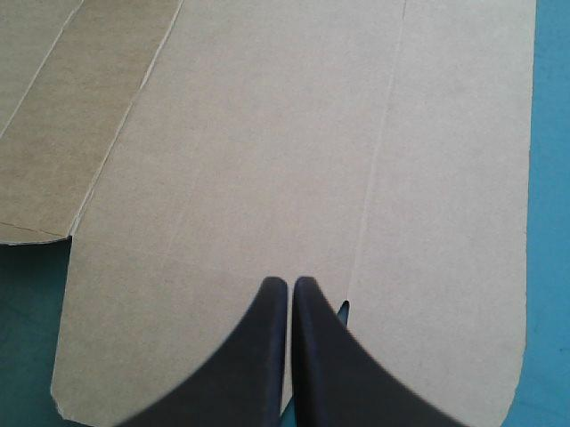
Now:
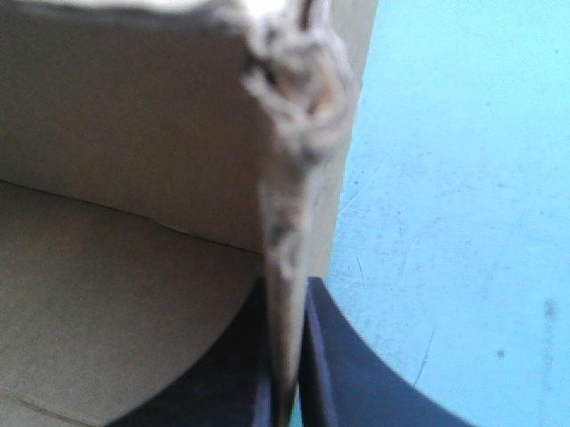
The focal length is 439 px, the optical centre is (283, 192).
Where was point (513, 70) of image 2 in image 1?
out of view
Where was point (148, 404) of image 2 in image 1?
on the gripper
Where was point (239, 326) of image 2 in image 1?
on the gripper
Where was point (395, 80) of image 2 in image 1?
out of view
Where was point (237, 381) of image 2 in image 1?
on the gripper
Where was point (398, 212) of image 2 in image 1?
out of view
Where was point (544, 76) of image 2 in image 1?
out of view
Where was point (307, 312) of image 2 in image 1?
on the gripper
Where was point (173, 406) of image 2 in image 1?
on the gripper
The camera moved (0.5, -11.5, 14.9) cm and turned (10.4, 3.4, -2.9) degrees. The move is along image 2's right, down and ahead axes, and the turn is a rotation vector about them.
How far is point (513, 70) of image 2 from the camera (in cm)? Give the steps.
In image 1: out of view, so can't triangulate
Estimated depth ≈ 32.8 cm
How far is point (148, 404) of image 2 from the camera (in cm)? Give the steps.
In image 1: it moves with the camera, so can't triangulate
Estimated depth ≈ 6.4 cm
